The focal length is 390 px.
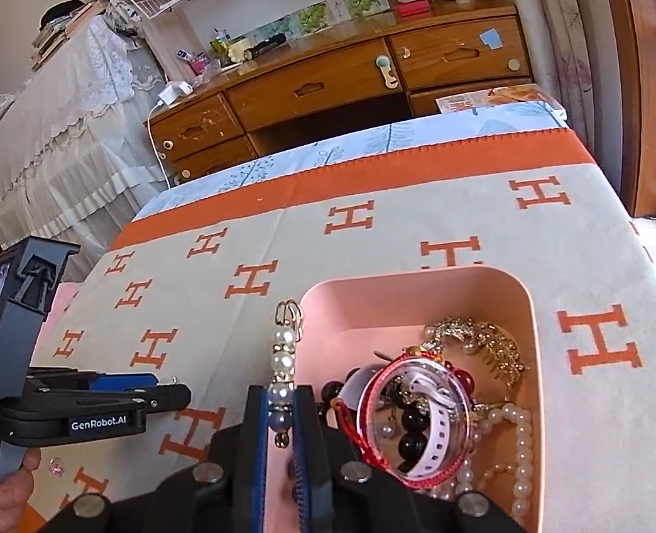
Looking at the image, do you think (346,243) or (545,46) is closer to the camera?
(346,243)

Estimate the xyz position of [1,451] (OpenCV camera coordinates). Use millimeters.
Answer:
(-167, 94, 127)

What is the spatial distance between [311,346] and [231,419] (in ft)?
0.246

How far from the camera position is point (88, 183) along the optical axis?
49.45 inches

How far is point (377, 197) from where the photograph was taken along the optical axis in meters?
0.365

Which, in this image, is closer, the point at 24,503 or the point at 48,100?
the point at 24,503

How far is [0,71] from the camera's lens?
142.4 centimetres

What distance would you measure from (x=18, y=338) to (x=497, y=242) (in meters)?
0.304

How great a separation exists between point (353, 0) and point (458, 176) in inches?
48.76

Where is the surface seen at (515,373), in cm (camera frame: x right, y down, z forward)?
(10.1, 5.3, 18.1)

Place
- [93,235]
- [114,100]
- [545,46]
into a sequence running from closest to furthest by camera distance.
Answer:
[545,46], [114,100], [93,235]

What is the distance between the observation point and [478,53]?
77.7cm

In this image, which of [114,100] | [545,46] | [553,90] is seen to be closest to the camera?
[545,46]

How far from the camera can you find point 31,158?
1.362m

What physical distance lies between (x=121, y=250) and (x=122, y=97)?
983 mm

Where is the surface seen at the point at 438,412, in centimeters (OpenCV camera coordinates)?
(4.8, 6.1, 15.1)

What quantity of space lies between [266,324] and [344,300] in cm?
8.3

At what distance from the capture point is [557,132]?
1.127ft

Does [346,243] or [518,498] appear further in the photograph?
[346,243]

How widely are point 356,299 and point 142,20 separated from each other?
141.1cm

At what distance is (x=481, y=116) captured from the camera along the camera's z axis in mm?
426

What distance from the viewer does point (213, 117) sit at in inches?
42.54

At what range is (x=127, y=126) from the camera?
1197 millimetres
